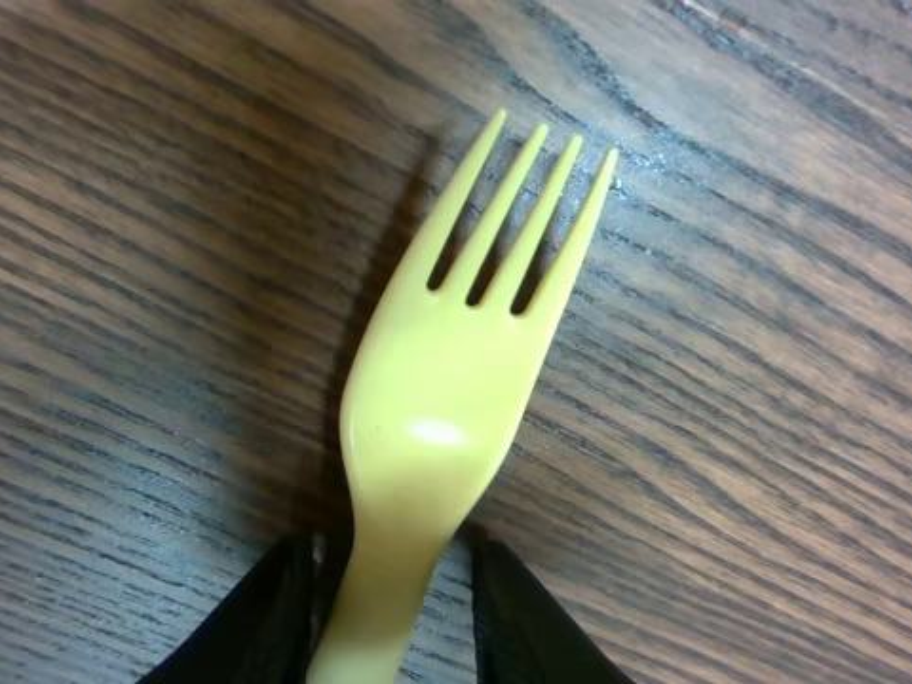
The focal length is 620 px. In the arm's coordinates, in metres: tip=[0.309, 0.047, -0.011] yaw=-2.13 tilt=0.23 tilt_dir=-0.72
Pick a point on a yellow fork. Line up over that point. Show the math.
Yellow fork: pixel (451, 354)
Where the gripper would land: (389, 561)
Offset right in the picture ≈ 0.008 m
Offset up in the picture ≈ 0.034 m
Picture right, in the arm's axes = (cos(yaw), sin(yaw)) = (cos(-2.13), sin(-2.13)) = (-0.531, -0.848)
Picture up, in the arm's axes = (-sin(yaw), cos(yaw)) = (0.848, -0.531)
Move = offset right × picture right + offset up × picture up = 0.008 × (-0.531, -0.848) + 0.034 × (0.848, -0.531) = (0.025, -0.025) m
New position = tip + move = (0.309, 0.047) + (0.025, -0.025) = (0.334, 0.022) m
Distance to move = √(0.025² + (-0.025)²) = 0.035 m
Lined up before moving (within 0.02 m)? 0.035 ≥ 0.02, so no
